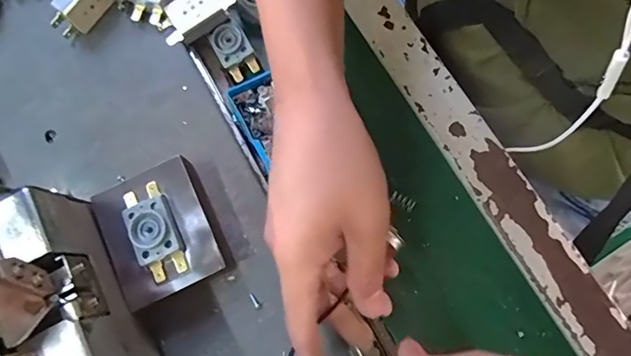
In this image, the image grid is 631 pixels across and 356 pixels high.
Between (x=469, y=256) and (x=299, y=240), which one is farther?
(x=469, y=256)

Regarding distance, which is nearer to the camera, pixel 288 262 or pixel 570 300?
pixel 288 262

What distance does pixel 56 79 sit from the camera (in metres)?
0.337

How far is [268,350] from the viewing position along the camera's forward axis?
28.9cm

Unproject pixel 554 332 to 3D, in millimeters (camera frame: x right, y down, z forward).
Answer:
(160, 103, 312)

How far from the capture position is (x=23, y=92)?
1.106 feet

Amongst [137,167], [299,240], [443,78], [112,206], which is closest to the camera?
[299,240]

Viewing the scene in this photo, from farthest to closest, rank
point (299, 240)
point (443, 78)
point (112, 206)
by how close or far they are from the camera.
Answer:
point (443, 78) → point (112, 206) → point (299, 240)

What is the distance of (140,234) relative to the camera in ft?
0.892

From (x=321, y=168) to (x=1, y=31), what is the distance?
310mm

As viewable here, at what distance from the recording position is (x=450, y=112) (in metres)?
0.347

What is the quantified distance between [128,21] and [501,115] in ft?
0.972

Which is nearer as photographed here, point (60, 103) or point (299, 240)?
point (299, 240)

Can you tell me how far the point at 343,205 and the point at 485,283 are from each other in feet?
0.537

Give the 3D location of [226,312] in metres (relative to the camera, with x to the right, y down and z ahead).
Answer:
(-0.058, 0.088, 0.295)

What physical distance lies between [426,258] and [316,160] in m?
0.152

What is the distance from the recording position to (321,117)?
0.217 m

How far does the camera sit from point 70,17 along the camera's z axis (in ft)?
1.055

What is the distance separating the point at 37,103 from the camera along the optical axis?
33.5 cm

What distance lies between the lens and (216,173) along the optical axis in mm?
315

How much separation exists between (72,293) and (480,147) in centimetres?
28.3

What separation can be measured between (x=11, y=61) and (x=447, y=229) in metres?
0.357

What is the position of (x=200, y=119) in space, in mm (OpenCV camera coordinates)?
(-83, -43, 323)
